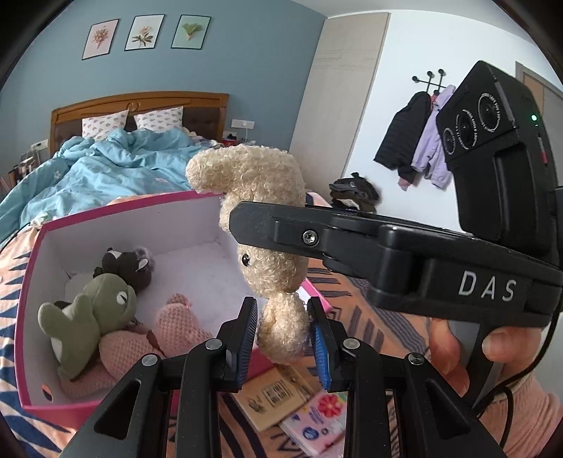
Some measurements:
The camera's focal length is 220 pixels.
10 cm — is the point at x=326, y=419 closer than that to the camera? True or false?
False.
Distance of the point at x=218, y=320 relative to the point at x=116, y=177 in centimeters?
85 cm.
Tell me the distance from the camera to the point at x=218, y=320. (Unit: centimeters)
26 cm.
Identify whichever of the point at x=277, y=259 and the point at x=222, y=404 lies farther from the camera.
The point at x=222, y=404.
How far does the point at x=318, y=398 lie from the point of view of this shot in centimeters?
19 cm.
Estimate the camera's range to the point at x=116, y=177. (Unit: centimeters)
68 cm.
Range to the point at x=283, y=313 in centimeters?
9 cm.
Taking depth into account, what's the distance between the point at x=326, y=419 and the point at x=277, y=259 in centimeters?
19 cm.
